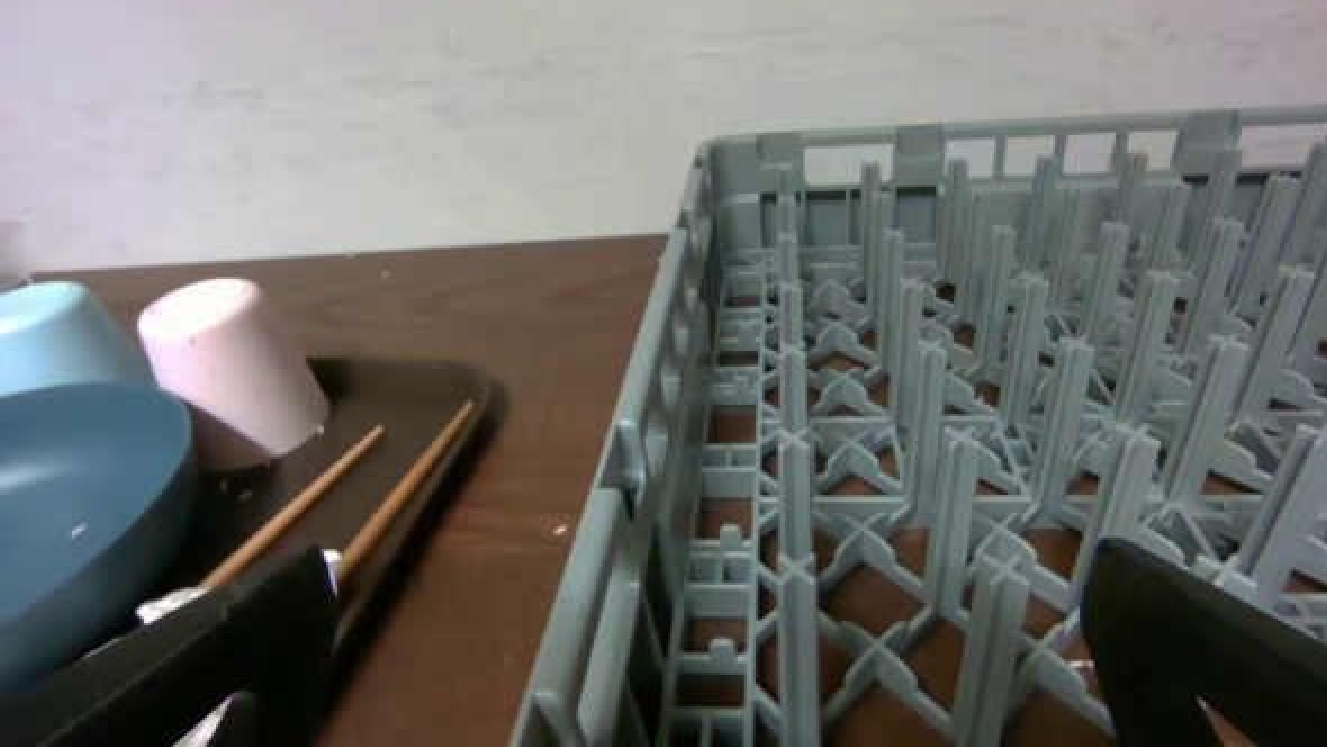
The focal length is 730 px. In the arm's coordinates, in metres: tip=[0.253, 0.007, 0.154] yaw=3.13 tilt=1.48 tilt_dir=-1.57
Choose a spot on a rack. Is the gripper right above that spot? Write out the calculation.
Rack: pixel (1013, 388)
Spot straight below the gripper: below the picture
Gap right in the picture: about 0.129 m
Gap up in the picture: about 0.228 m
Picture right, in the arm's axes = (cos(yaw), sin(yaw)) = (cos(3.13), sin(3.13)) = (-1.000, 0.012)
Picture up, in the arm's axes = (-sin(yaw), cos(yaw)) = (-0.012, -1.000)
Move = gap right * picture right + gap up * picture up = 0.129 * (-1.000, 0.012) + 0.228 * (-0.012, -1.000) = (-0.132, -0.226) m
New position = tip + move = (0.253, 0.007) + (-0.132, -0.226) = (0.121, -0.219) m
Distance to move = sqrt((-0.132)^2 + (-0.226)^2) = 0.262 m
Lined up (within 0.02 m)? 0.262 >= 0.02, so no
